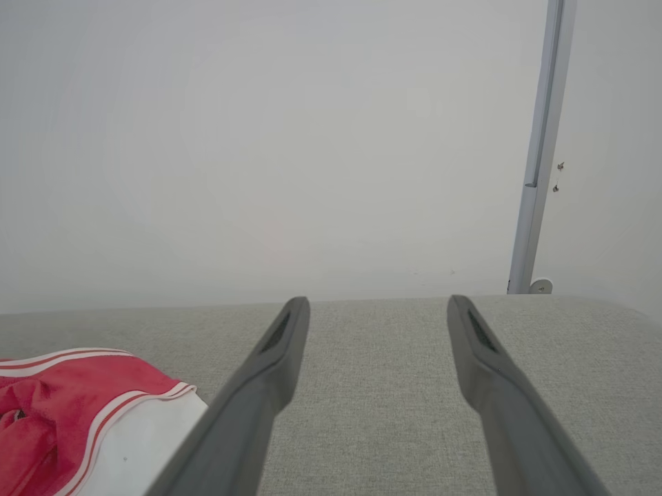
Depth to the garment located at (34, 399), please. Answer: 29.1 centimeters
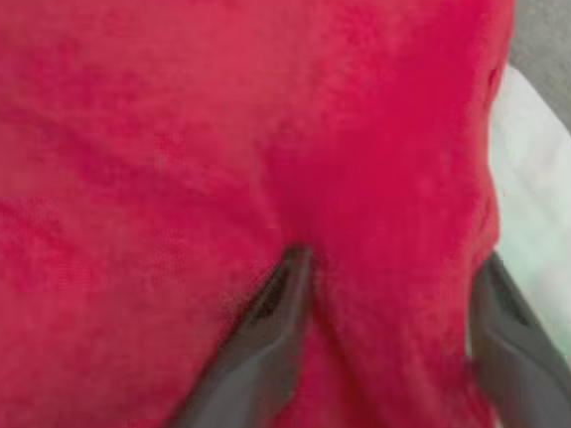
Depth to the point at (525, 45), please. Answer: 12.6 centimeters
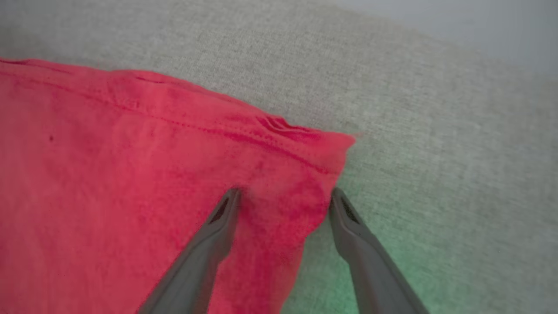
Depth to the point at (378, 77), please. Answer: 13.6 centimeters
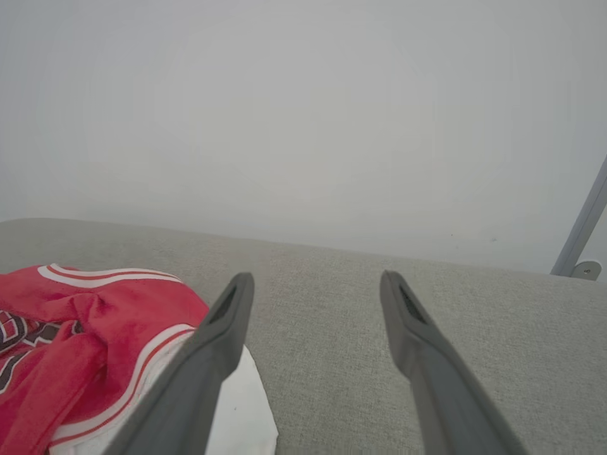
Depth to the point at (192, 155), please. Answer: 54.1 centimeters
